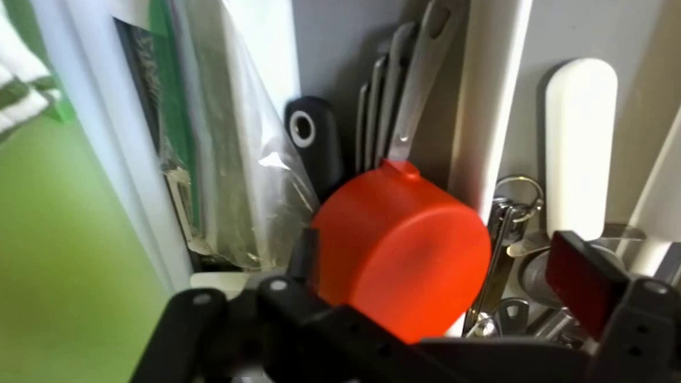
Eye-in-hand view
<question>From where the camera is, is the spot at pixel (273, 138) the more distant one compared to the spot at pixel (436, 174)?</question>
<answer>no</answer>
<question>What is the Euclidean distance between the spot at pixel (304, 31) and the red measuring cup near (406, 250)? Measure in centimetres. A rough figure will do. Tell me briefly.</question>
<answer>roughly 11 centimeters</answer>
<question>Can you tell how far the red measuring cup near (406, 250) is from the camera? Measure in centimetres. A rough figure will do. Tell me briefly.</question>
<answer>I'd estimate 19 centimeters.</answer>
<question>Taking 26 centimeters as the threshold, is the spot at pixel (2, 31) beyond it from the camera?</question>
<answer>no</answer>
<question>In this image, which is closer: the spot at pixel (503, 158) or the spot at pixel (589, 95)? Tell me briefly.</question>
<answer>Closer: the spot at pixel (589, 95)</answer>
<question>i need the depth for the spot at pixel (304, 31)
Measure in centimetres. A rough figure will do. Tell me briefly.</question>
<answer>The depth is 20 centimeters.</answer>
